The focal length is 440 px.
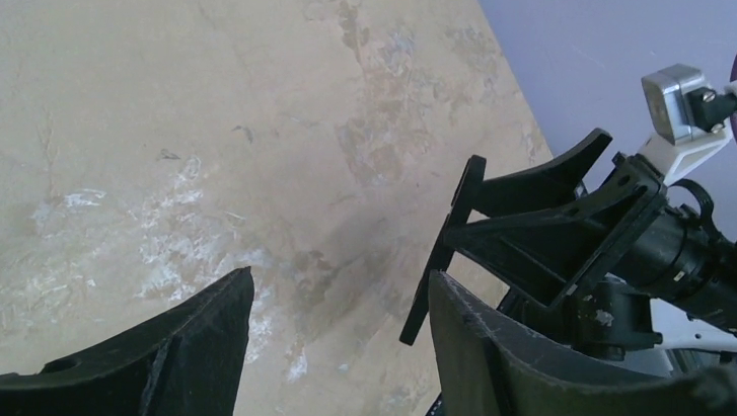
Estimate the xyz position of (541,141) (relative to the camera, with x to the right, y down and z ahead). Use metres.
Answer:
(0.284, -0.110, 0.716)

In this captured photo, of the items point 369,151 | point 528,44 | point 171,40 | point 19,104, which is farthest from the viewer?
point 528,44

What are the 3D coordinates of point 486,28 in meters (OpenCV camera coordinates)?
(0.182, -0.279, 0.675)

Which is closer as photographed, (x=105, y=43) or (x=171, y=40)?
(x=105, y=43)

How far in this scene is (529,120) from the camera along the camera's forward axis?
70.4cm

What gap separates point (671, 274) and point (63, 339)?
391mm

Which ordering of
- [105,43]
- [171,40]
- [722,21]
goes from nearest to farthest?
[105,43] < [171,40] < [722,21]

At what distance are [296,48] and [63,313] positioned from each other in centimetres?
30.5

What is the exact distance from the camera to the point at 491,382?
79 millimetres

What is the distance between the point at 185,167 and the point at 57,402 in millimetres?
316

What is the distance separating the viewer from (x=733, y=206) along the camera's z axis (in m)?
0.631

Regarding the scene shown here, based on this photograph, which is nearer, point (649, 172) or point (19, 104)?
point (649, 172)

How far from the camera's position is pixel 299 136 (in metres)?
0.418

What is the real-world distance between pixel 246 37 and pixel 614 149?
23.00 inches

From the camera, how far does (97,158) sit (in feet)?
1.001

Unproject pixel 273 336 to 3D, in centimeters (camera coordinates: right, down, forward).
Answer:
(-8.0, 10.7, 36.3)

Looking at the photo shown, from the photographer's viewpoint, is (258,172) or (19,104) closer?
(19,104)

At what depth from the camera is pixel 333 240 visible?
419mm

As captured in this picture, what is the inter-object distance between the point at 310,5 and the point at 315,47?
0.048 metres

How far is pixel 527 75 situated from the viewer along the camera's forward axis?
709 millimetres

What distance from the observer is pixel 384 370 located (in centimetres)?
42.8

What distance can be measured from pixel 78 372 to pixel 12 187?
0.909 ft

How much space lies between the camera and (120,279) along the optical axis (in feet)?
0.984
